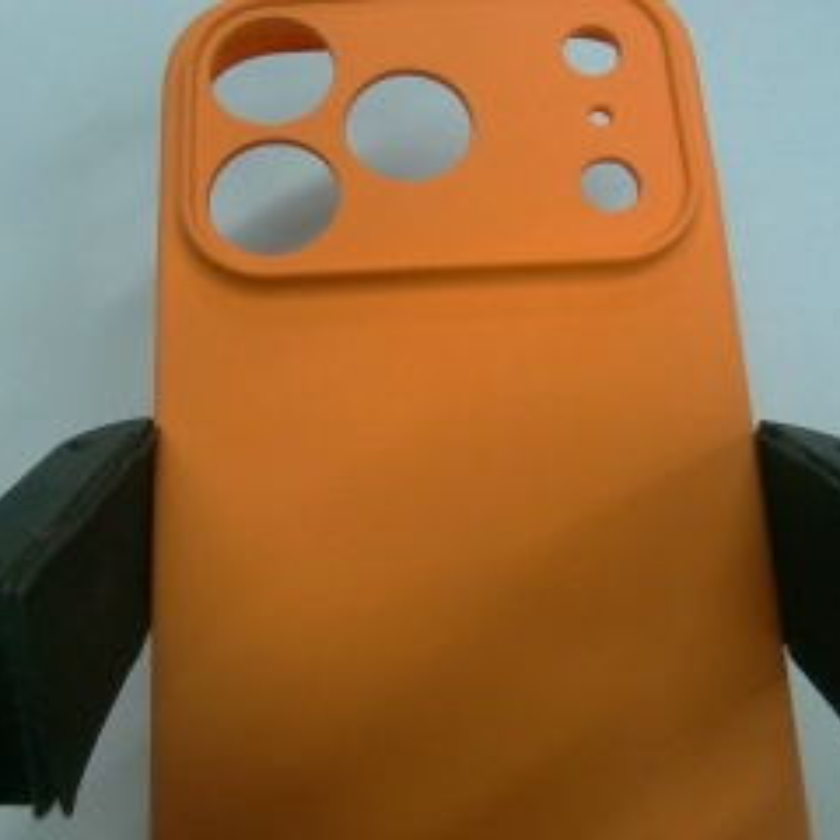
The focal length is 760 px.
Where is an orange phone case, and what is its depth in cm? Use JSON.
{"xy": [470, 652], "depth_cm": 7.8}
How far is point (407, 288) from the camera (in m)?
0.09
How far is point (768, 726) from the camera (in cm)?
7.7
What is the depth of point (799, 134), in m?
0.16
